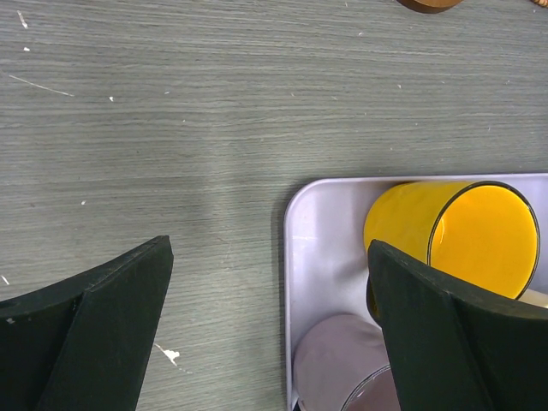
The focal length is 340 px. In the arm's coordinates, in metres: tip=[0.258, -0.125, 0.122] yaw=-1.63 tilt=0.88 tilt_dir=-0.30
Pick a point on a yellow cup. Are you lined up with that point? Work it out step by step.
Yellow cup: at (473, 230)
Spot straight below the gripper: (231, 224)
Offset right in the image ≈ 0.172 m
Offset up in the image ≈ -0.004 m
Image right, in the arm's axes = (cos(yaw), sin(yaw)) = (cos(-1.63), sin(-1.63)) = (-0.059, -0.998)
Image up, in the arm's axes = (-sin(yaw), cos(yaw)) = (0.998, -0.059)
Move = offset right × image right + offset up × image up = 0.172 × (-0.059, -0.998) + (-0.004) × (0.998, -0.059) = (-0.014, -0.171) m
Goal = tip + move = (0.258, -0.125) + (-0.014, -0.171) = (0.244, -0.296) m
Length of the move = √((-0.014)² + (-0.171)²) = 0.172 m
Lined up (within 0.02 m)? 0.172 ≥ 0.02, so no
